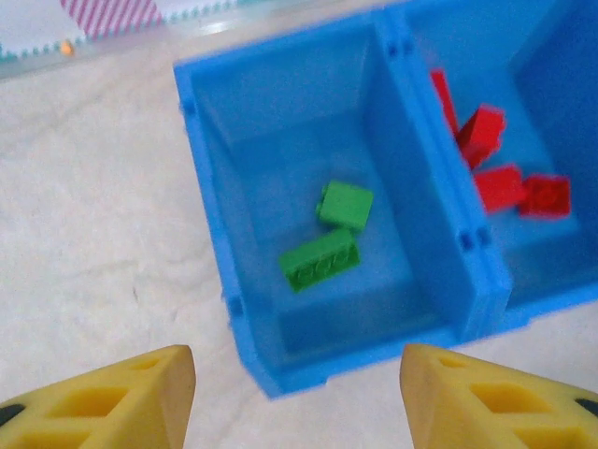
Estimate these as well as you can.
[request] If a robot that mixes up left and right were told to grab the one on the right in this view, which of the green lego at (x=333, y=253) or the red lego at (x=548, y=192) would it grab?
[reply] the green lego
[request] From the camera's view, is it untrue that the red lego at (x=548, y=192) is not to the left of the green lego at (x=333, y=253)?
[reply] no
